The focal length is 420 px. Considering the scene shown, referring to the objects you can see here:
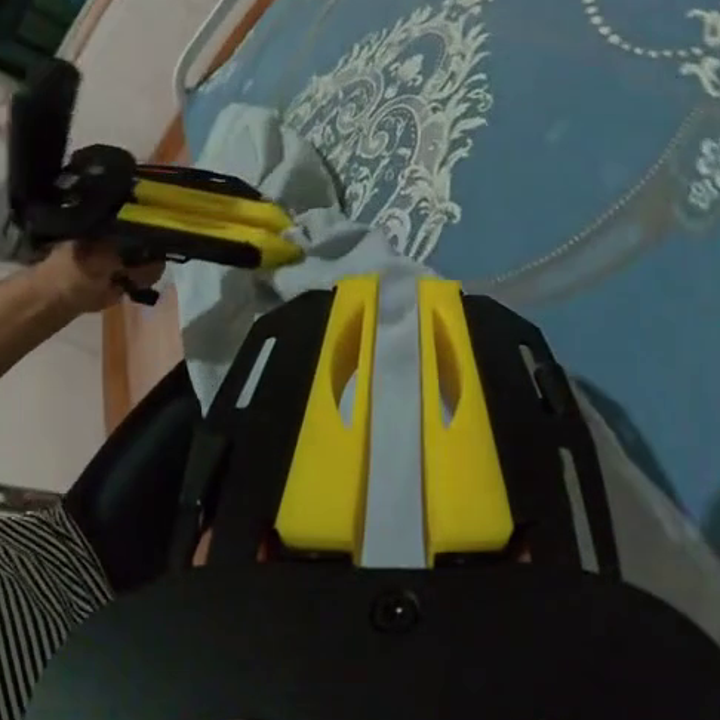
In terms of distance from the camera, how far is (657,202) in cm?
26.3

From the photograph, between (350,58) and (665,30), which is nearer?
(665,30)

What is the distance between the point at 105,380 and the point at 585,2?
3741mm

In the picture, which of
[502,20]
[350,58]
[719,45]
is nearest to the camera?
[719,45]

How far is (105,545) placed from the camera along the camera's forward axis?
528 mm

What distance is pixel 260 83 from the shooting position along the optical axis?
2.622ft

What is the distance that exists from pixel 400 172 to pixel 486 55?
7.27 inches

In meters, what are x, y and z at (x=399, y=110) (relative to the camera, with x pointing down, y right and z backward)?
(-0.324, 0.047, -0.482)

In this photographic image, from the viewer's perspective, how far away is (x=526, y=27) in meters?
0.362

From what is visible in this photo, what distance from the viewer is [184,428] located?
59.8 centimetres

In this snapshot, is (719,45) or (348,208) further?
(348,208)

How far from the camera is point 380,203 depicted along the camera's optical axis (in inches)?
18.65

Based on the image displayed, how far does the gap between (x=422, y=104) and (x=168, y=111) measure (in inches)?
152.12

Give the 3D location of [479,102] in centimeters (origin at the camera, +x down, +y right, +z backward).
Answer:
(-28.6, 13.1, -39.8)

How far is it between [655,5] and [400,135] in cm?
34.2

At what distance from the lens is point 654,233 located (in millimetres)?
264

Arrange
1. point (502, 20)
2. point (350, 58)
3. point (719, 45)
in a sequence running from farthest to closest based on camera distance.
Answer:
point (350, 58) > point (502, 20) > point (719, 45)

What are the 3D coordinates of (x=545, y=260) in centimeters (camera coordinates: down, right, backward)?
(-8.3, 15.9, -32.8)

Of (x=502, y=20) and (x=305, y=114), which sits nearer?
(x=502, y=20)

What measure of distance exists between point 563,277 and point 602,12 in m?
0.314

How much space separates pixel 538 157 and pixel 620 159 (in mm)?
81

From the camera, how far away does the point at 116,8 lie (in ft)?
7.435

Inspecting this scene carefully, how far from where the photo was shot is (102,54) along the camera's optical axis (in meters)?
2.525
